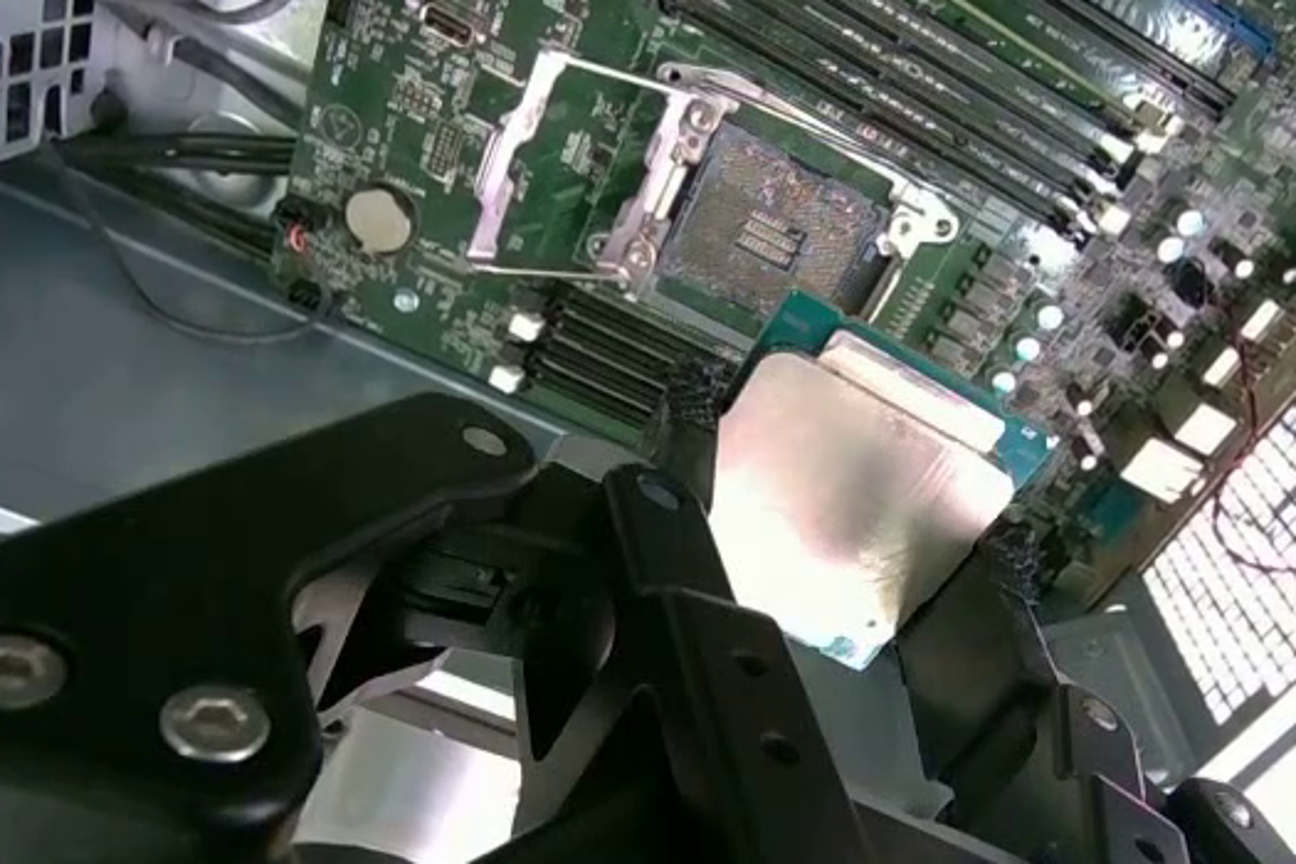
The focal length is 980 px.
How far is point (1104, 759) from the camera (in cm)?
10.9
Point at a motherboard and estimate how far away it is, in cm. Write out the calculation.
Position in the image: (566, 188)
Edges: (277, 254), (1294, 254)
Size in the image = 1294 - 277 = 1017 px
Physical size ≈ 32.6 cm
Depth = focal length · physical size / size in the image = 980 · 32.6 / 1017 = 31.4 cm
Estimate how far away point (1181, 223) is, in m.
0.298
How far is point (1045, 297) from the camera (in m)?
0.320
